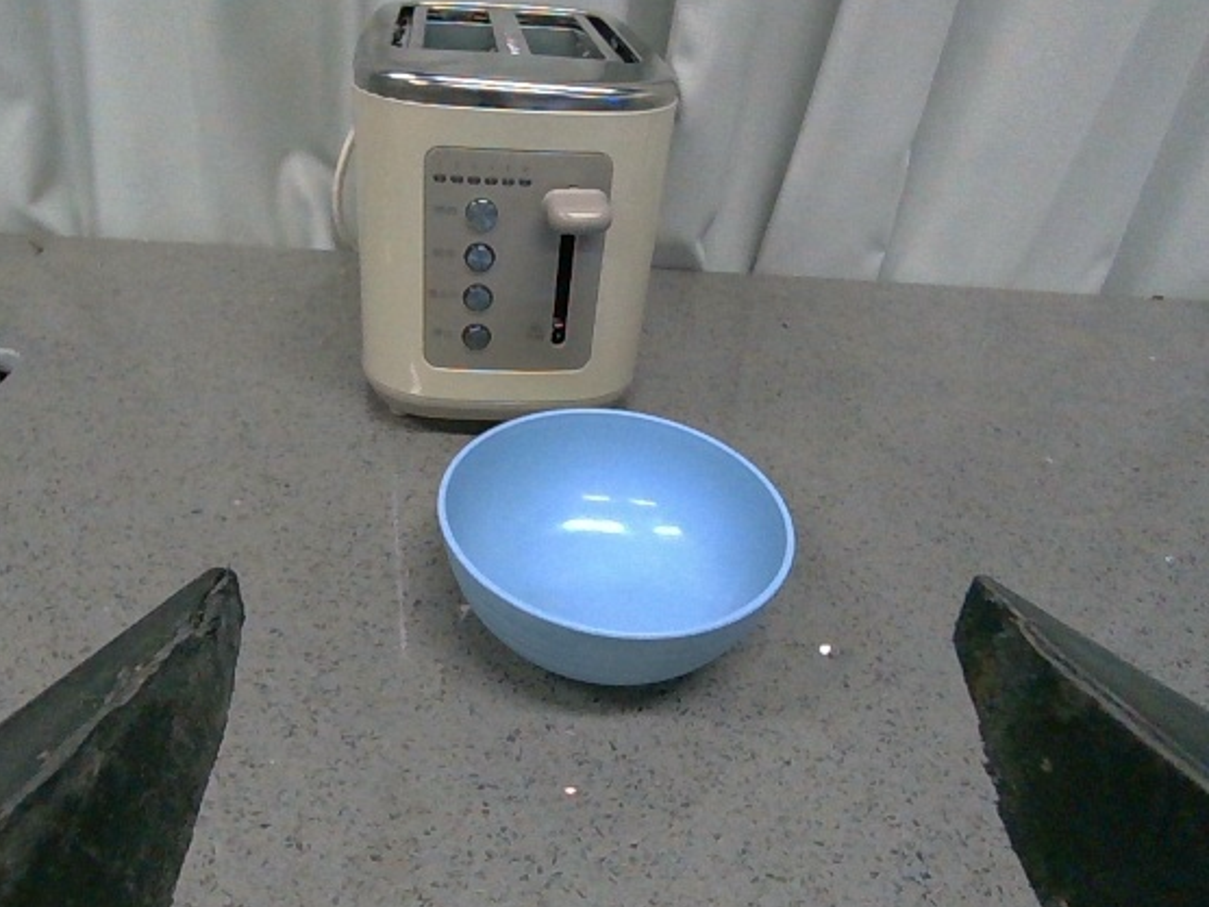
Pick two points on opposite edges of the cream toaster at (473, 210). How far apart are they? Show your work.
Real span ≈ 14.6 cm
Edge pixels: (357, 210), (657, 210)
Span in pixels = 657 - 357 = 300 px
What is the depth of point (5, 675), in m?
0.325
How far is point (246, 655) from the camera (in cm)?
34.0
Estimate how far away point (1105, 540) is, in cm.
44.0
